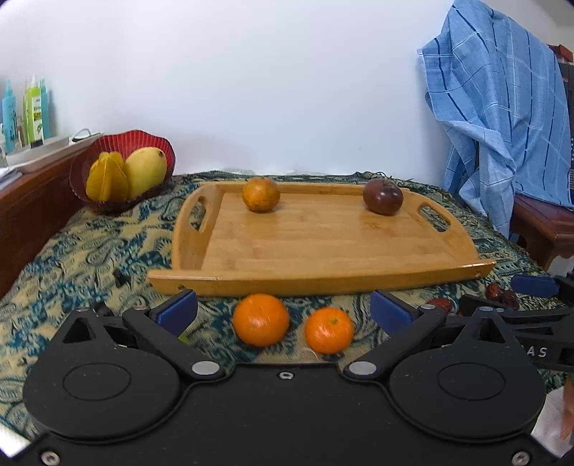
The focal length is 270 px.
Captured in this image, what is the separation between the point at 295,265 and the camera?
26.9 centimetres

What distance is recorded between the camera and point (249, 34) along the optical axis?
1.711 feet

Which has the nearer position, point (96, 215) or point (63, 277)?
point (63, 277)

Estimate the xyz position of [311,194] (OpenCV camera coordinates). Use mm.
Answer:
(43, -53, 446)

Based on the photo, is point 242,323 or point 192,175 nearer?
point 242,323

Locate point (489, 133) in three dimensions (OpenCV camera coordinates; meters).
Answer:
(0.484, -0.220, 0.470)

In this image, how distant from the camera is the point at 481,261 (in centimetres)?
24.7

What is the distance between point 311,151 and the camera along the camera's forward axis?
677 millimetres

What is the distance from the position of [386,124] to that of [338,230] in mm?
481

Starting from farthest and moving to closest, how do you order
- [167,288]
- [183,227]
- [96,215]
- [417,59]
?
[417,59] > [96,215] > [183,227] > [167,288]

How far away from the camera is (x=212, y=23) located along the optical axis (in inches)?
19.44

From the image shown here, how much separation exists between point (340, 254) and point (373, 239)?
61 mm

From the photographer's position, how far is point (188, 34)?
1.630 feet

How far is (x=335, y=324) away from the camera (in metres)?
0.181

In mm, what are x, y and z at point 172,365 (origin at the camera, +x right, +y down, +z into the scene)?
(-31, 38, 61)

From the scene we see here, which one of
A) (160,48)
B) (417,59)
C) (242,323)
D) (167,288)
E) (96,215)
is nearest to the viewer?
(242,323)

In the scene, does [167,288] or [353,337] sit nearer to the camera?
[353,337]

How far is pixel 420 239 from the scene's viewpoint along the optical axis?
32.6 centimetres

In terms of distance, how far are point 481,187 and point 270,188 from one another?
54.0 centimetres

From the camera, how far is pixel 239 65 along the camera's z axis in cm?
55.6

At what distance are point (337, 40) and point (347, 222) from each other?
50.2cm

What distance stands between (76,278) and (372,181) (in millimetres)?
426

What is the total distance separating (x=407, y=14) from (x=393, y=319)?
80.5 cm
